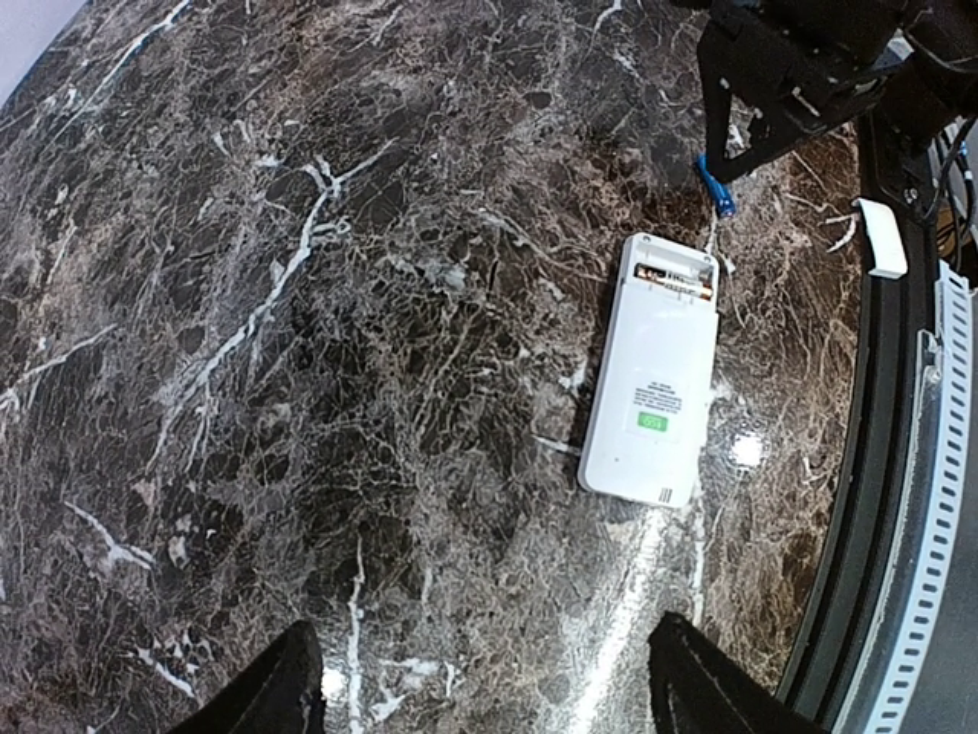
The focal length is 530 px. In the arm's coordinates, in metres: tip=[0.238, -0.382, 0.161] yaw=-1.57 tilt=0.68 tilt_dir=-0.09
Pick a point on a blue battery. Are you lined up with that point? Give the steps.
Blue battery: at (722, 198)
Where the gripper would land, going straight down: (465, 564)
Offset right in the picture ≈ 0.153 m
Offset up in the picture ≈ 0.195 m
Picture right, in the arm's axes = (cos(yaw), sin(yaw)) = (cos(-1.57), sin(-1.57)) = (0.001, -1.000)
Picture up, in the arm's axes = (-sin(yaw), cos(yaw)) = (1.000, 0.001)
Move = offset right * picture right + offset up * picture up = 0.153 * (0.001, -1.000) + 0.195 * (1.000, 0.001) = (0.195, -0.153) m
Goal = tip + move = (0.238, -0.382) + (0.195, -0.153) = (0.433, -0.535) m
Length of the move = sqrt(0.195^2 + (-0.153)^2) = 0.248 m
Lined up (within 0.02 m)? 0.248 >= 0.02, so no
